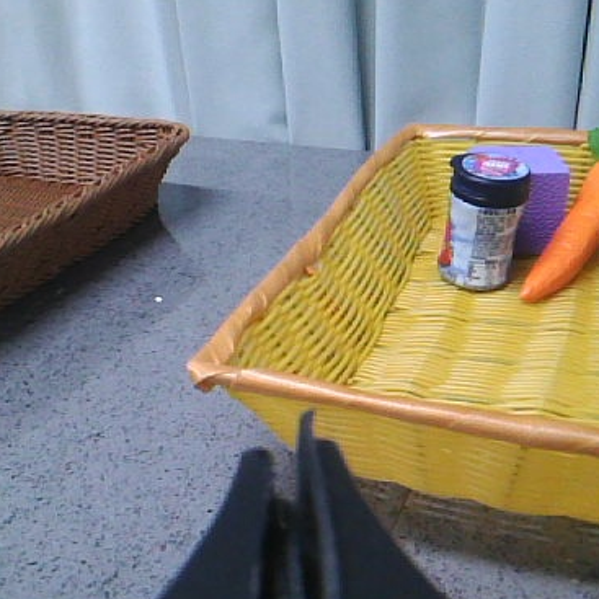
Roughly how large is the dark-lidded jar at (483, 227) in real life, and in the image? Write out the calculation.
True size ≈ 8.6 cm
Edges: (476, 290), (492, 154)
Size in pixels = √((492 - 476)² + (290 - 154)²) = 137 px
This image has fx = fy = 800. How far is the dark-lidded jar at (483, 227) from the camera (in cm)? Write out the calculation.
Distance = focal length · true size / size in pixels = 800 · 8.6 / 137 = 50.2 cm
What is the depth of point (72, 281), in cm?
58.2
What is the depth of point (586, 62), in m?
0.701
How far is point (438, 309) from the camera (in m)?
0.502
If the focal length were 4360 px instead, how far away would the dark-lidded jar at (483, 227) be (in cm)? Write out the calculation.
Distance = focal length · true size / size in pixels = 4360 · 8.6 / 137 = 273.7 cm
